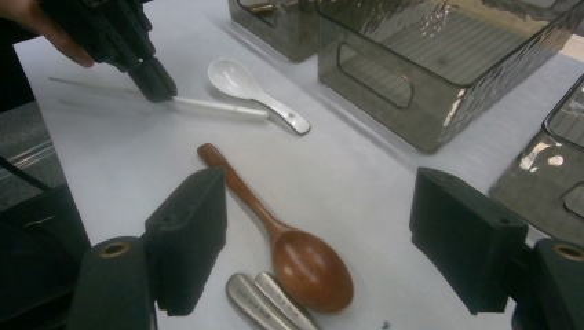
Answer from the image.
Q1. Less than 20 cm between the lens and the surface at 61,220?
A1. No

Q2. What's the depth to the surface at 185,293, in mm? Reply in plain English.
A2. The surface at 185,293 is at a depth of 70 mm.

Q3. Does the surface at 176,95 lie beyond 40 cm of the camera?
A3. No

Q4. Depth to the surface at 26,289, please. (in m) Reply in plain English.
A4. The camera is separated from the surface at 26,289 by 0.247 m.

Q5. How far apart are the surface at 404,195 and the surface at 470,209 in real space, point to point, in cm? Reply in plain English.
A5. The surface at 470,209 lies at a distance from the surface at 404,195 of about 17.4 cm.

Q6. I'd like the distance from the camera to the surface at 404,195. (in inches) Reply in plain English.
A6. Along the camera's viewing axis, the surface at 404,195 is 9.5 in out.

